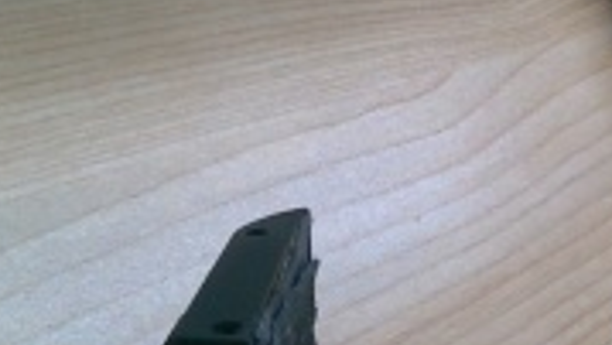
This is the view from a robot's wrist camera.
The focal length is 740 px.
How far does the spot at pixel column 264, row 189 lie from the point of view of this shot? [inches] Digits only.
6.0
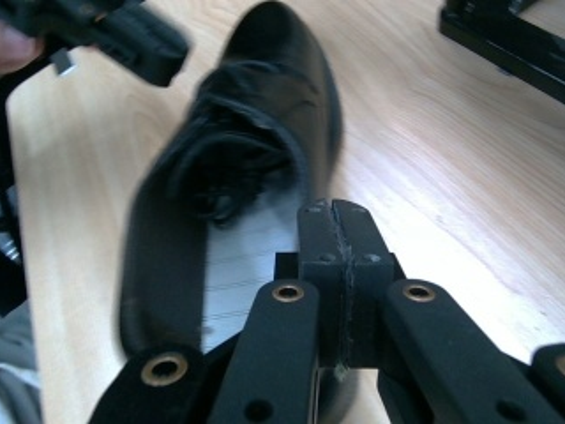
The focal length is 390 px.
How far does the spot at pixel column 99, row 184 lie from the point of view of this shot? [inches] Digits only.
12.5
